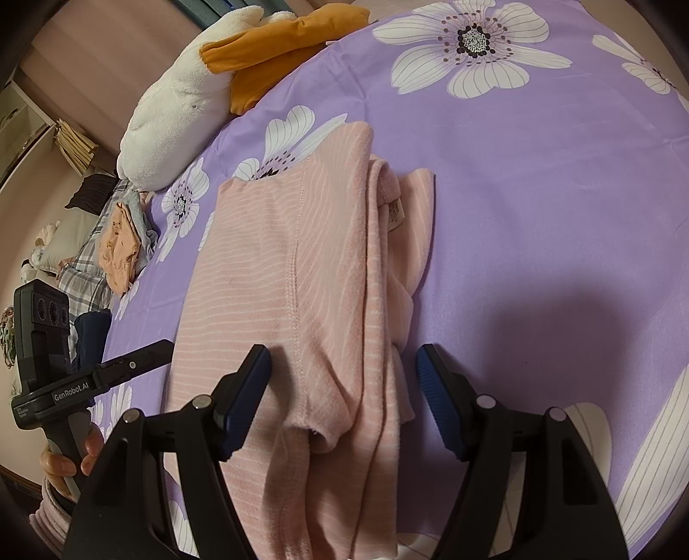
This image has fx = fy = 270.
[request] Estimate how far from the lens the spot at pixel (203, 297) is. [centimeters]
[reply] 16.9 centimeters.
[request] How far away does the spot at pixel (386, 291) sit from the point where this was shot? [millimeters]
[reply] 107 millimeters.
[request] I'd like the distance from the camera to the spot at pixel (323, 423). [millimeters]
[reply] 86 millimeters.
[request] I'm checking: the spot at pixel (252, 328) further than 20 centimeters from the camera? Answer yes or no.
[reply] No.
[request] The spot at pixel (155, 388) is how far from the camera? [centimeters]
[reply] 24.4 centimeters.
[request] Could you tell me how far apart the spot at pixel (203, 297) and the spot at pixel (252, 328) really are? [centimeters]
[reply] 6.6 centimeters.
